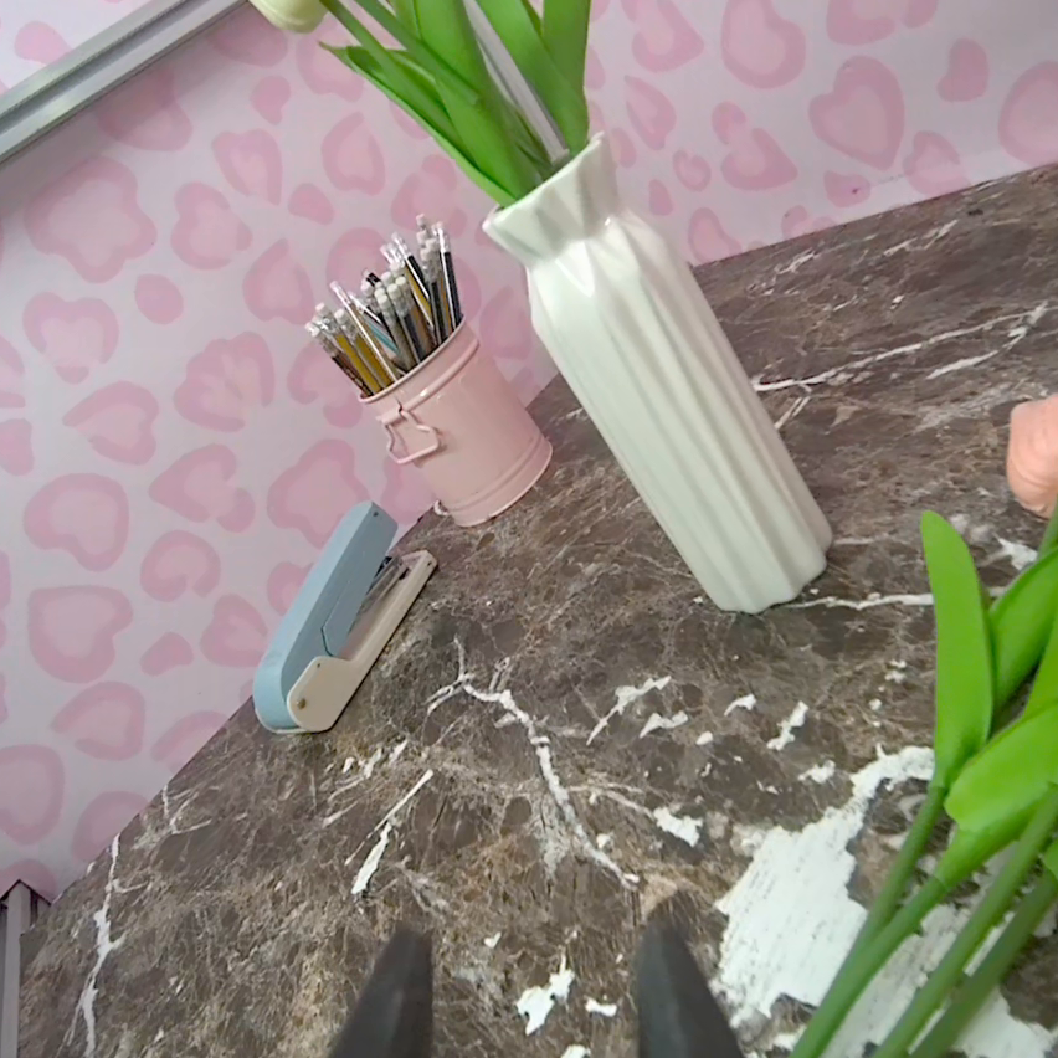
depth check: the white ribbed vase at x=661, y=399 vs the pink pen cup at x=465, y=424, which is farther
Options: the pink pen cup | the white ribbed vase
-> the pink pen cup
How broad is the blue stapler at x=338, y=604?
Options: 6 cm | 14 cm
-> 6 cm
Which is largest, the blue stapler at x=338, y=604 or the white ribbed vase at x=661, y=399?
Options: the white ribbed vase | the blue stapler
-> the white ribbed vase
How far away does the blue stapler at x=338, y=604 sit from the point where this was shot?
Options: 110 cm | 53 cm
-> 53 cm
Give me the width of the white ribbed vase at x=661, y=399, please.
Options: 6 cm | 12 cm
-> 6 cm
